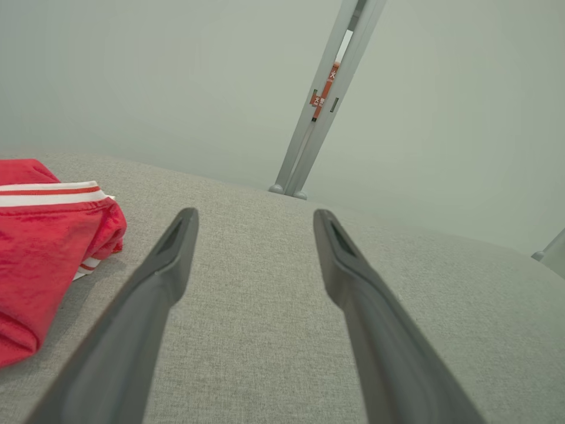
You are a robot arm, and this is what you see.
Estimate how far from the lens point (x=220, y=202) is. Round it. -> about 15 inches
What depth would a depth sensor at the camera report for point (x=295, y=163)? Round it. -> about 30 inches
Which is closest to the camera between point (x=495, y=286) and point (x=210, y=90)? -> point (x=495, y=286)
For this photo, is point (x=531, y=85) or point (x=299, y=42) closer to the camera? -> point (x=299, y=42)
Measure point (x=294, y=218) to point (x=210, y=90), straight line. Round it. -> about 16 inches
